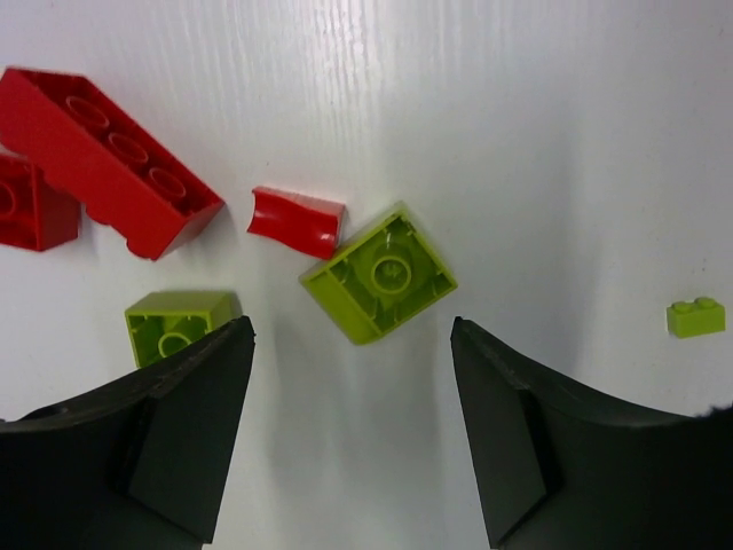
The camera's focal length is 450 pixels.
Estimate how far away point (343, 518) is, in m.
0.21
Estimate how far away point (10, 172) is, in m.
0.14
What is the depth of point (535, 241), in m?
0.16
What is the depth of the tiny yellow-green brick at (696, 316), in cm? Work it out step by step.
Real size ≈ 1.3 cm
Edge pixels: (693, 300), (700, 336)
Size in the image = √((700 - 693)² + (336 - 300)²) = 37 px
Distance = focal length · real size / size in the image = 450 · 1.3 / 37 = 15.8 cm
